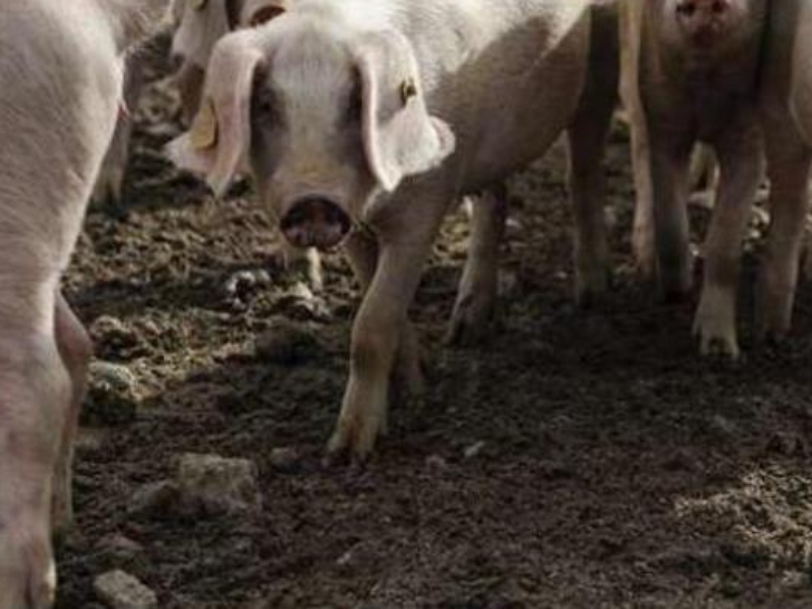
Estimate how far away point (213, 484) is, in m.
4.652
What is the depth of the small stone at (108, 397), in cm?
519.9
